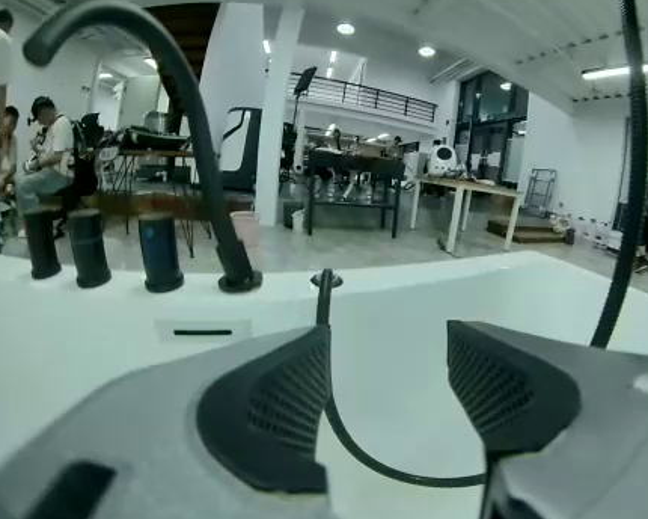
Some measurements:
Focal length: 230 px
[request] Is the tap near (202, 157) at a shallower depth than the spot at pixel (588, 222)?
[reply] Yep.
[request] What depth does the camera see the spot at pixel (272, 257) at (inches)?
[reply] 70.9 in.
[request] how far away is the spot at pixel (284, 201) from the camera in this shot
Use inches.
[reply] 99.7 in.
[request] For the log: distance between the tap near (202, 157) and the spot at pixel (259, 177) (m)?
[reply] 2.304 m.
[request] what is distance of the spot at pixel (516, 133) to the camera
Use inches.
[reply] 155.1 in.
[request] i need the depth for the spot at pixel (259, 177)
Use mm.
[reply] 2350 mm.
